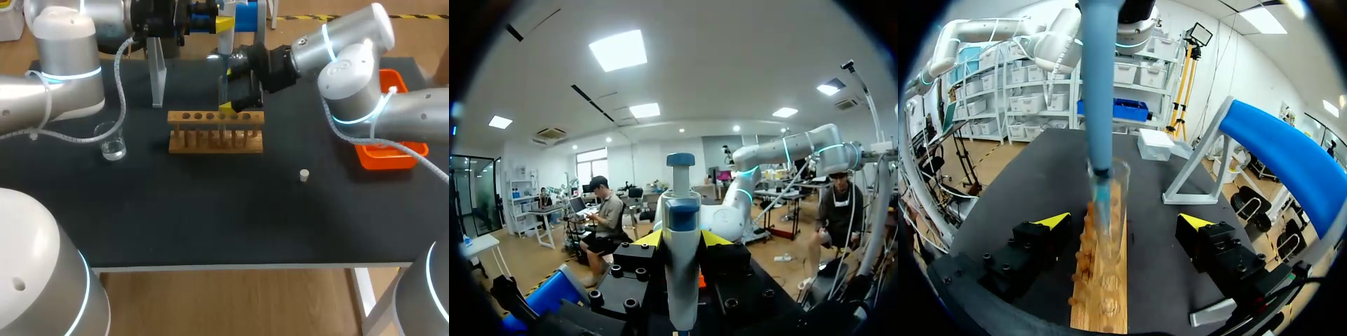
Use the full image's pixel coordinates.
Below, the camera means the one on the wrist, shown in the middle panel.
camera-to-surface at (570, 110) distance (feet): 6.9
camera-to-surface at (707, 170) distance (feet): 17.7
camera-to-surface at (641, 84) distance (feet): 6.4
camera-to-surface at (649, 137) distance (feet): 16.1
camera-to-surface at (710, 128) distance (feet): 14.9
